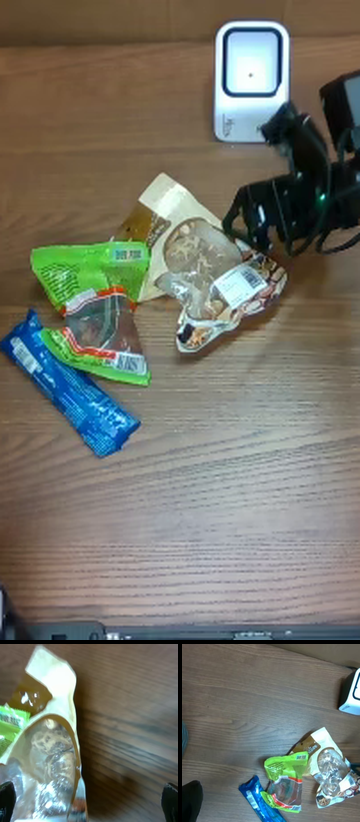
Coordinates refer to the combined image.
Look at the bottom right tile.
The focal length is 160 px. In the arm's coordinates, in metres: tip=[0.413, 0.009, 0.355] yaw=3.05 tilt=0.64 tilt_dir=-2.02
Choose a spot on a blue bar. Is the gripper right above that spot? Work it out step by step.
Blue bar: at (257, 801)
Where the gripper would land: (251, 762)
Gap right in the picture ≈ 0.019 m
Gap up in the picture ≈ -0.096 m
Picture right, in the arm's axes = (cos(yaw), sin(yaw)) = (cos(3.05), sin(3.05)) = (-0.996, 0.091)
Picture up, in the arm's axes = (-sin(yaw), cos(yaw)) = (-0.091, -0.996)
Move = gap right · picture right + gap up · picture up = 0.019 · (-0.996, 0.091) + (-0.096) · (-0.091, -0.996) = (-0.010, 0.097) m
Goal = tip + move = (0.413, 0.009) + (-0.010, 0.097) = (0.403, 0.106) m
Distance to move = √((-0.010)² + 0.097²) = 0.098 m
Lined up (within 0.02 m)? 0.098 ≥ 0.02, so no
